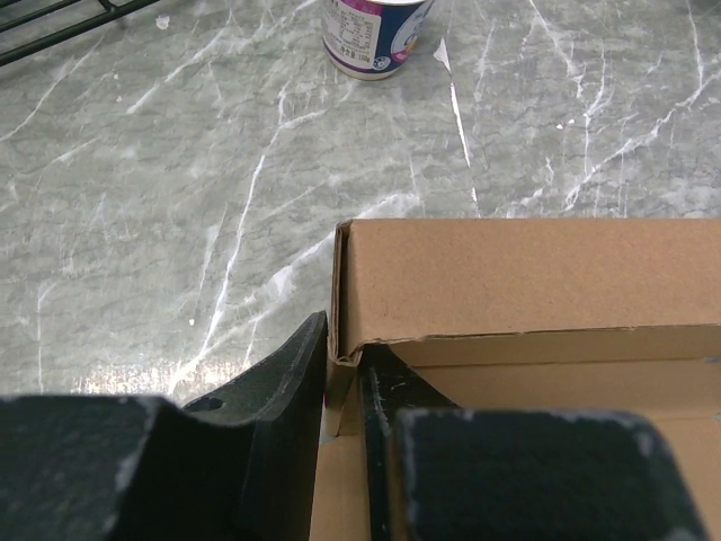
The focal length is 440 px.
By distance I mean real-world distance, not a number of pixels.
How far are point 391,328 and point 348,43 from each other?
19.4 centimetres

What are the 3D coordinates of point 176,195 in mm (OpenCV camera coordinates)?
(-96, -41, 231)

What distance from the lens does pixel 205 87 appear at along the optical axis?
256 mm

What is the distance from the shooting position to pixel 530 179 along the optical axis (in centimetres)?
26.7

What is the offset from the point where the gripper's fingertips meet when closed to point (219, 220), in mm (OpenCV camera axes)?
(-67, -45, 80)

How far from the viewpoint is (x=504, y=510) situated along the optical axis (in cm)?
3.0

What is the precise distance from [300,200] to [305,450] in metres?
0.165

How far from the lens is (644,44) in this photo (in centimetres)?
32.4

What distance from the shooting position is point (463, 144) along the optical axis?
0.269 metres

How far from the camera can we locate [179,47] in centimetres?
26.2

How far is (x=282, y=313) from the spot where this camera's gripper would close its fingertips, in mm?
76

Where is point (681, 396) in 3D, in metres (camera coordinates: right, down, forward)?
(0.162, 0.062, 0.220)

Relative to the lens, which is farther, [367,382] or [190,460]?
[367,382]

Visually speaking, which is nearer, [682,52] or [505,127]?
[505,127]

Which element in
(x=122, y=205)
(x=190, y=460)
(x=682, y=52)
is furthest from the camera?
(x=682, y=52)

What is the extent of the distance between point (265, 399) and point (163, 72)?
0.244 meters

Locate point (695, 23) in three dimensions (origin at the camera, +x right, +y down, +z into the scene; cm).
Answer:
(26.2, -19.4, 34.0)

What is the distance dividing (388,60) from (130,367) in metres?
0.214

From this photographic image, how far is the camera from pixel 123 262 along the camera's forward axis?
0.706 feet

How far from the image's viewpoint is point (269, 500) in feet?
0.209

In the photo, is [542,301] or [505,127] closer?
[542,301]

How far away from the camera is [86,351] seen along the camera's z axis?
19.9cm

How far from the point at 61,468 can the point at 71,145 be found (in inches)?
9.96

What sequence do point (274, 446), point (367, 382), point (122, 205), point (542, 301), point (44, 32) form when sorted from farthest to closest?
point (44, 32) → point (122, 205) → point (542, 301) → point (367, 382) → point (274, 446)

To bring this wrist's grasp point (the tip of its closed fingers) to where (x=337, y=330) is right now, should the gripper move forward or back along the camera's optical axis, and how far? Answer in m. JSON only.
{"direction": "back", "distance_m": 0.019}

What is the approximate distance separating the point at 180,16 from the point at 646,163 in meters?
0.311

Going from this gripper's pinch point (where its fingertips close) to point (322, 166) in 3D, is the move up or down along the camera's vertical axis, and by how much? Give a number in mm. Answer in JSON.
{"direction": "up", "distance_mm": 78}
